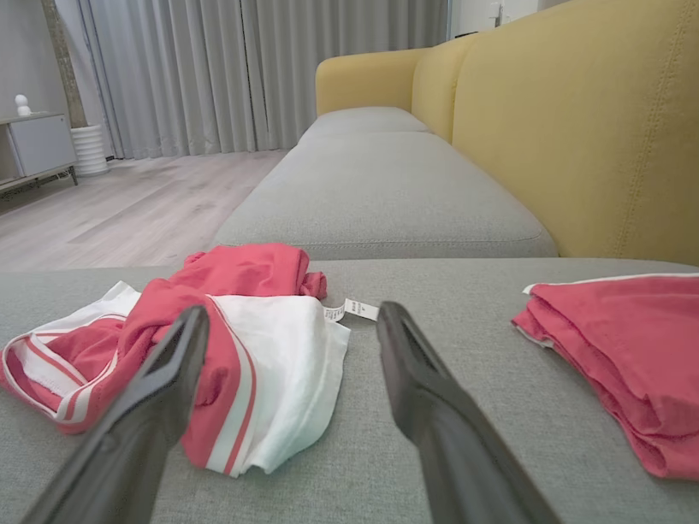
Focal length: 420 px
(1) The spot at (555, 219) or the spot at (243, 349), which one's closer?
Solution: the spot at (243, 349)
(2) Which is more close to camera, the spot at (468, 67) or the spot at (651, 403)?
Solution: the spot at (651, 403)
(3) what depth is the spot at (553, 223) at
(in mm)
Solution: 739 millimeters
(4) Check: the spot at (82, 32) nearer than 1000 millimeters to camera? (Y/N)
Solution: N
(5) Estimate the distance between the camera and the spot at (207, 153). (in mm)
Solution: 3711 millimeters
